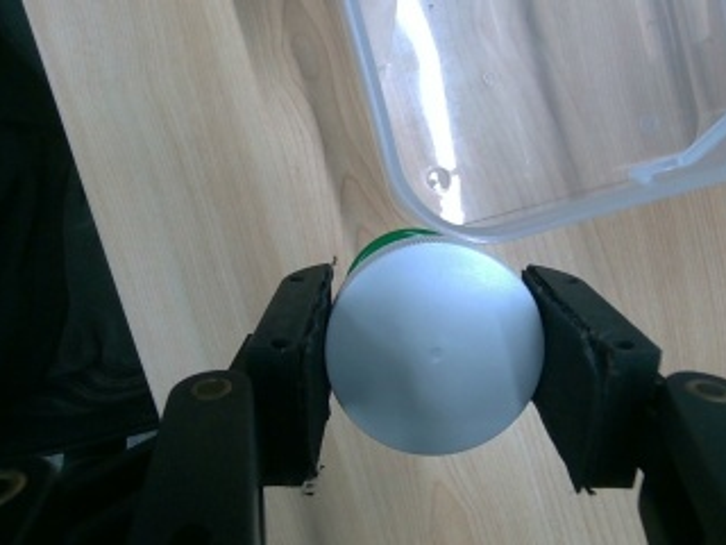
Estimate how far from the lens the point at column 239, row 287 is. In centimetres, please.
Approximately 26.5 cm

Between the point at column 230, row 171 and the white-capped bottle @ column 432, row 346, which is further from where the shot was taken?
The point at column 230, row 171

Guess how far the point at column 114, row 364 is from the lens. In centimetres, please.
Approximately 38.1 cm

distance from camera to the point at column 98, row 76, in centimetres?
Approximately 25.9 cm

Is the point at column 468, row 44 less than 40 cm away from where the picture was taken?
Yes

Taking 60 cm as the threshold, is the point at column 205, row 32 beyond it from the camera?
No

